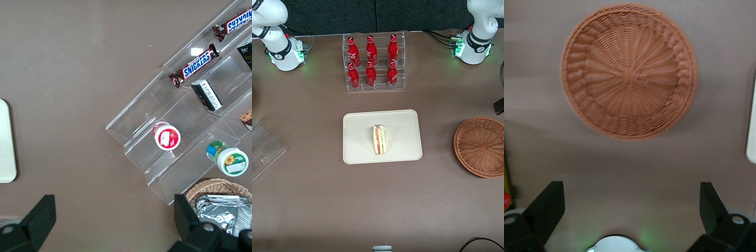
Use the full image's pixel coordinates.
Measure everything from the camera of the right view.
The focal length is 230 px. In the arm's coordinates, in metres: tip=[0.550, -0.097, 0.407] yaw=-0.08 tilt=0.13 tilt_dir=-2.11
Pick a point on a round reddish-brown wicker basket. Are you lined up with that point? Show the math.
Round reddish-brown wicker basket: pixel (630, 71)
Spot straight below the gripper: (654, 85)
Offset right in the image ~ -0.057 m
Offset up in the image ~ 0.034 m
Image right, in the arm's axes = (cos(yaw), sin(yaw)) = (cos(-0.08), sin(-0.08)) = (0.997, -0.080)
Image up, in the arm's axes = (-sin(yaw), cos(yaw)) = (0.080, 0.997)
Move = offset right * image right + offset up * image up = -0.057 * (0.997, -0.080) + 0.034 * (0.080, 0.997) = (-0.054, 0.038) m
New position = tip + move = (0.550, -0.097) + (-0.054, 0.038) = (0.496, -0.059) m
Distance to move = sqrt((-0.054)**2 + 0.038**2) = 0.066 m
Lined up (within 0.02 m)? 0.066 >= 0.02, so no
